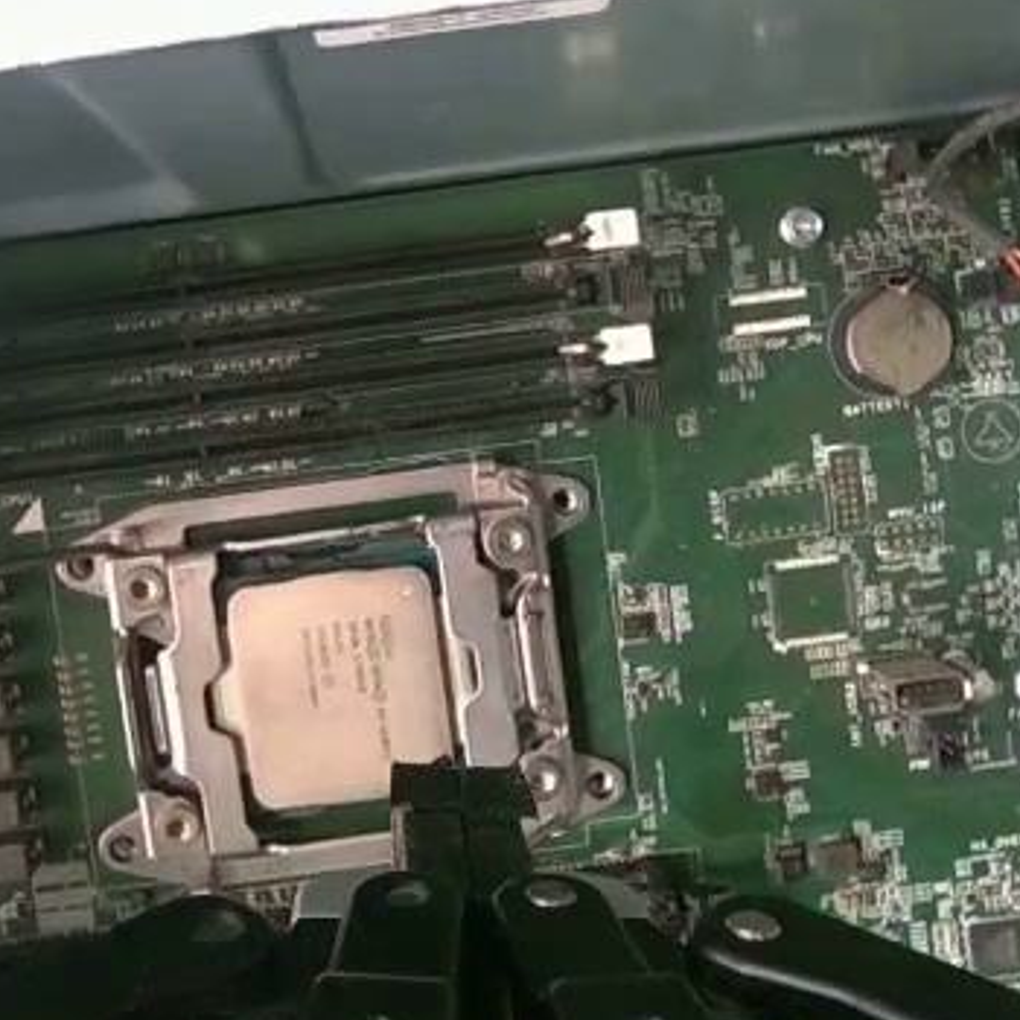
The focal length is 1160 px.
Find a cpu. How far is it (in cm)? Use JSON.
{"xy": [327, 680], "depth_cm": 22.0}
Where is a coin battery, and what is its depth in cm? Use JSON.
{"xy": [893, 339], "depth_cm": 22.2}
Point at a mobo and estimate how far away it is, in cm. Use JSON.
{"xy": [770, 537], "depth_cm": 22.8}
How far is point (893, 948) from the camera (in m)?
0.104
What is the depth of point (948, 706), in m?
0.217
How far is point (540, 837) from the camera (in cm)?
22.7
